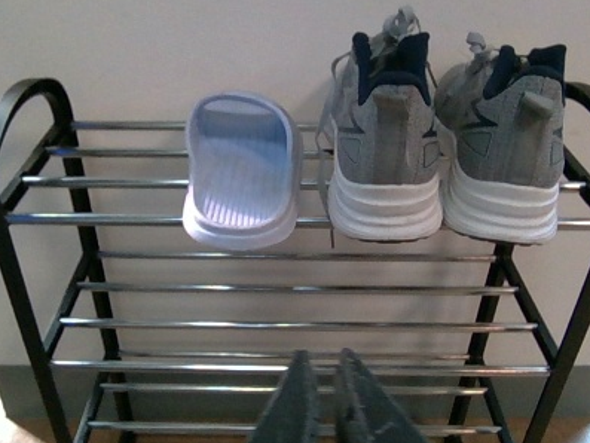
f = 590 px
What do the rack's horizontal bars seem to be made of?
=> They seem to be made of shiny metal.
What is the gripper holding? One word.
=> Nothing
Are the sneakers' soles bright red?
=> No, the sneakers' soles are white.
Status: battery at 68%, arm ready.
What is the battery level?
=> The battery level is 68%.
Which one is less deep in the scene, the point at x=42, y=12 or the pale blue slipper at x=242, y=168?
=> the pale blue slipper at x=242, y=168
